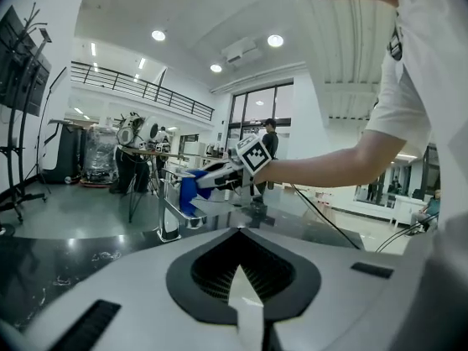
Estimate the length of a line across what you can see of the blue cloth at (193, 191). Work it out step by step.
True size ≈ 8.0 cm
Endpoints: (180, 191), (211, 193)
Size in pixels = √((211 - 180)² + (193 - 191)²) = 31 px
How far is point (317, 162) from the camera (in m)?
0.310
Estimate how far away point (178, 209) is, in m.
0.270
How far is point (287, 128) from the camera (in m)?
4.684
